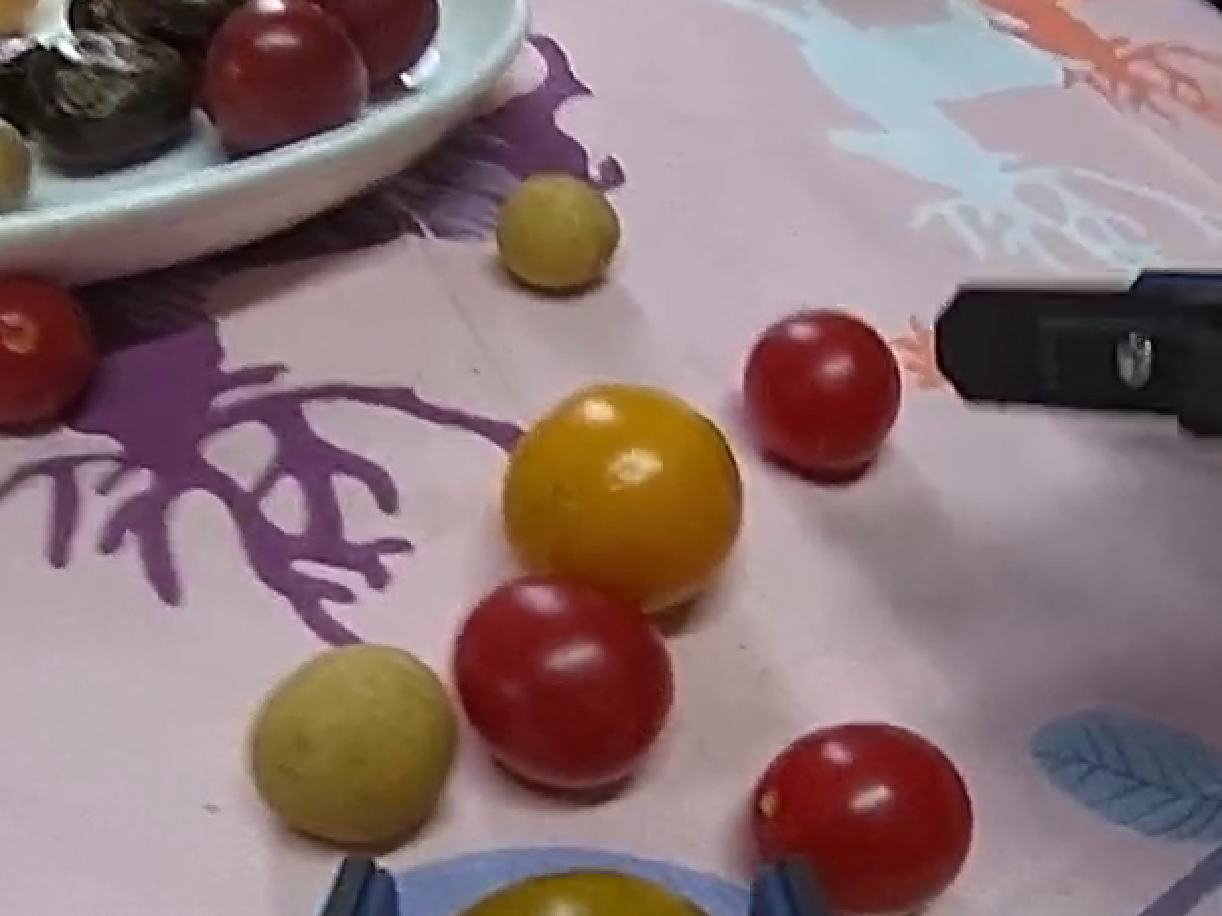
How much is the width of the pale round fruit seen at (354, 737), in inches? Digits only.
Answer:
1.1
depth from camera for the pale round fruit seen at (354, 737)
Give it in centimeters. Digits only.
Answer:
15.6
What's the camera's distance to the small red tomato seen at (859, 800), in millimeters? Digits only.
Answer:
154
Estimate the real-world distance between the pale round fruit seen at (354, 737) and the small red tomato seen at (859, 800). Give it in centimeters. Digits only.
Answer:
6.7
